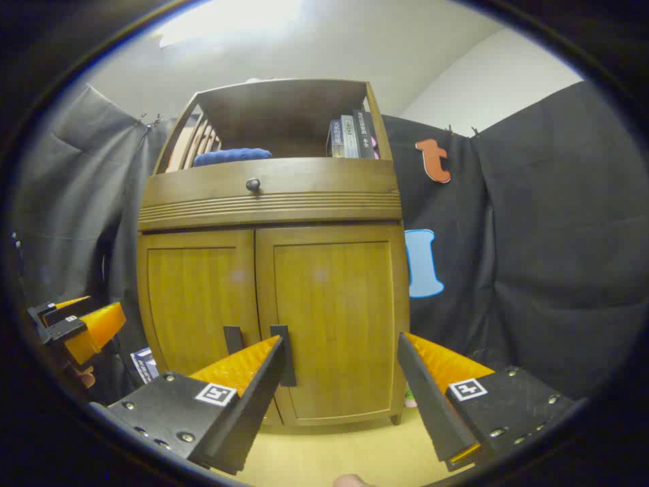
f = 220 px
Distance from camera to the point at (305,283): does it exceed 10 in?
yes
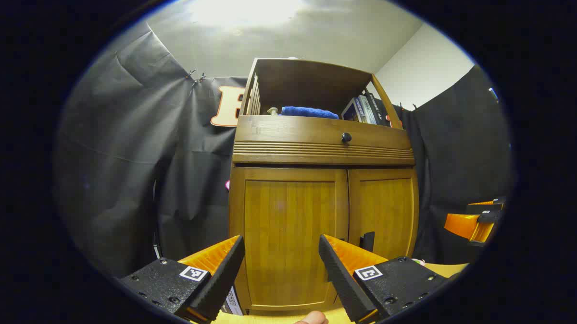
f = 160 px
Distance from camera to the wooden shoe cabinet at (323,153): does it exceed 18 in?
no
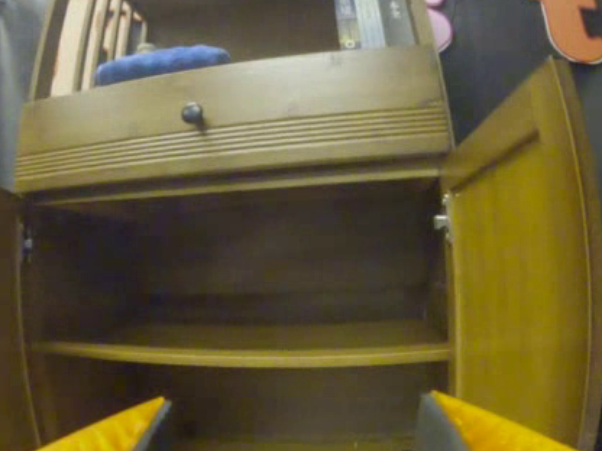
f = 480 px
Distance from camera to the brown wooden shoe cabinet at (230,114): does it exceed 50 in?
no
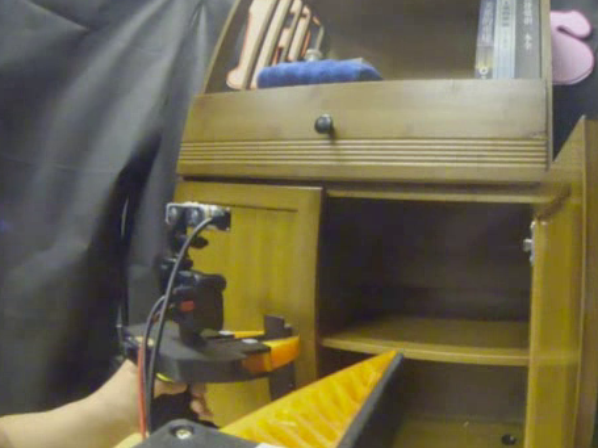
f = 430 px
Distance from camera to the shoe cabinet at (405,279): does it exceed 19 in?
yes
